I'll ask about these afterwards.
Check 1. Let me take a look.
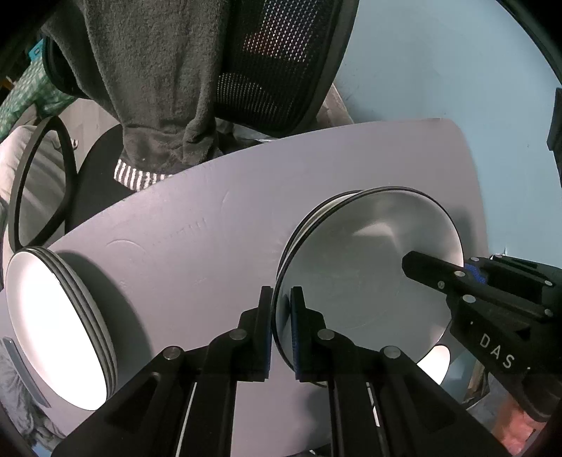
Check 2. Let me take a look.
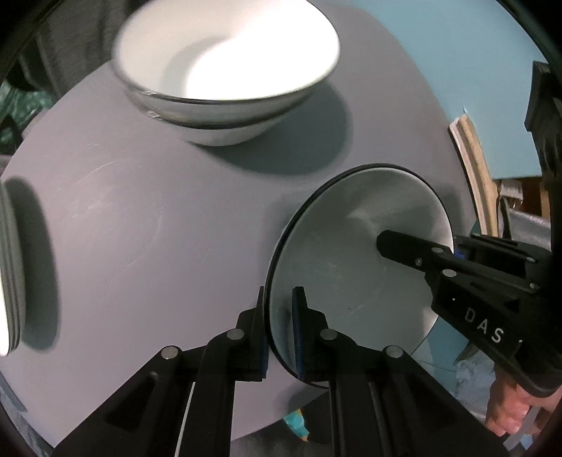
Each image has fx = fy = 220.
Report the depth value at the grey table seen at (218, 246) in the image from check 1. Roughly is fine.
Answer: Roughly 6 inches from the viewpoint.
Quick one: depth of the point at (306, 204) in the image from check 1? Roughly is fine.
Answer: Roughly 7 inches from the viewpoint.
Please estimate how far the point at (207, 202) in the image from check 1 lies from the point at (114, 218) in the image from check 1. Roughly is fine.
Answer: Roughly 3 inches.
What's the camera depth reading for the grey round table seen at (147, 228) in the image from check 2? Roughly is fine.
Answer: The grey round table seen at (147, 228) in the image from check 2 sits about 5 inches away.
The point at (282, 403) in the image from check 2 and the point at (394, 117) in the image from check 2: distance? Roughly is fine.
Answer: The distance is about 11 inches.
